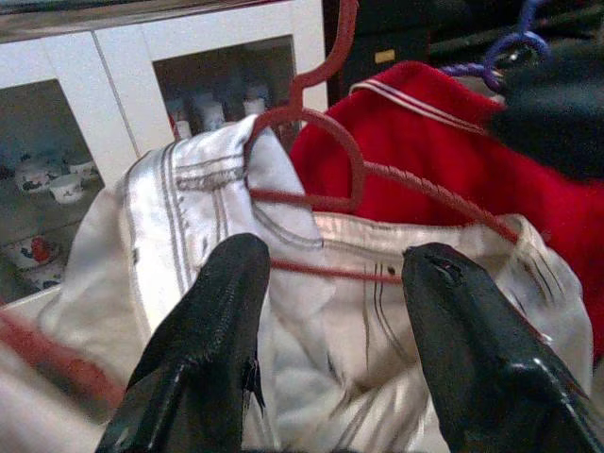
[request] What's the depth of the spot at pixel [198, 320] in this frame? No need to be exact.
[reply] Roughly 7 cm.
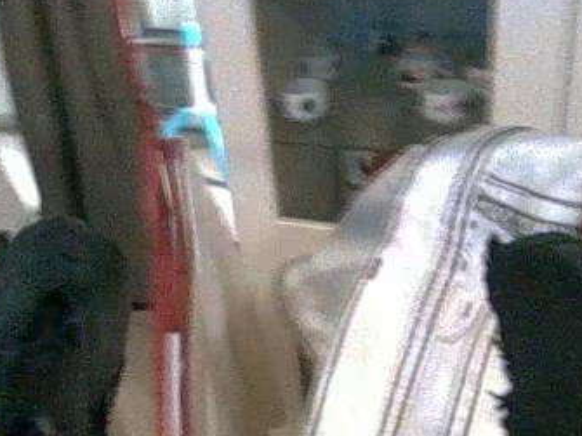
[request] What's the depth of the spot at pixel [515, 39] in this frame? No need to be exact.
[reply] Roughly 63 cm.
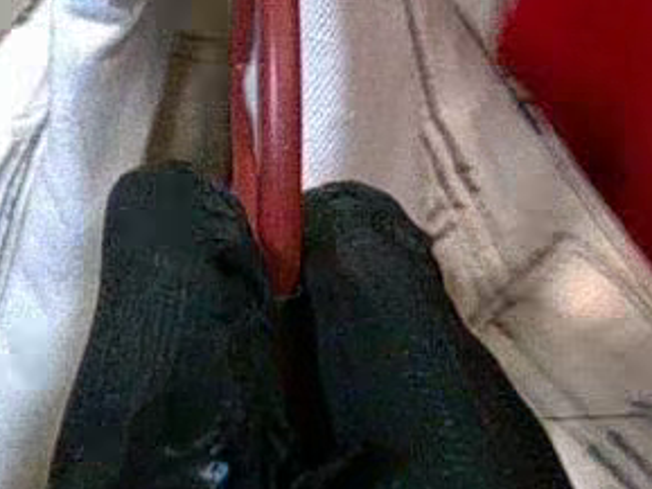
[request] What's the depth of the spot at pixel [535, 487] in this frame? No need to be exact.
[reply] Roughly 7 cm.
